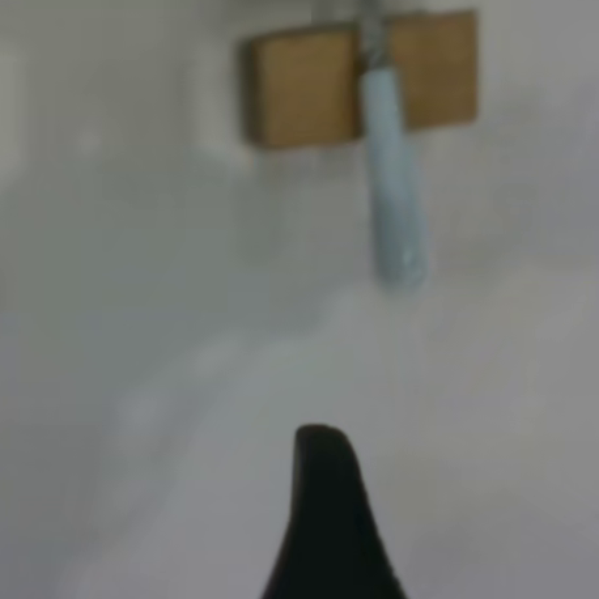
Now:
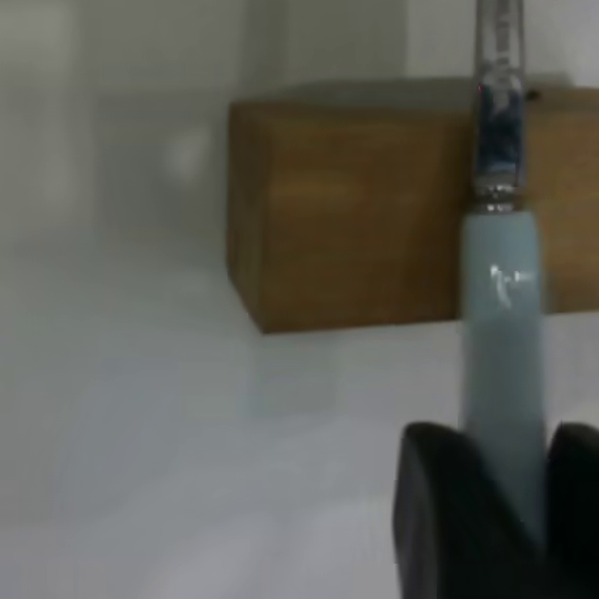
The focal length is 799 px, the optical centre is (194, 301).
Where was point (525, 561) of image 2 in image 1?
on the gripper
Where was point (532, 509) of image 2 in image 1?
on the gripper
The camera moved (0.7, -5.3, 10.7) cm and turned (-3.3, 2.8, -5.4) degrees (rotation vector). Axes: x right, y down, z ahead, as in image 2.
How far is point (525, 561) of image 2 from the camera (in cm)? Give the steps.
Match in image 1: it moves with the camera, so can't triangulate
Depth by eye ≈ 8.7 cm
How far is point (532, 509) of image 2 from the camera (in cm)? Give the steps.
Match in image 1: it moves with the camera, so can't triangulate
Depth by eye ≈ 10.8 cm
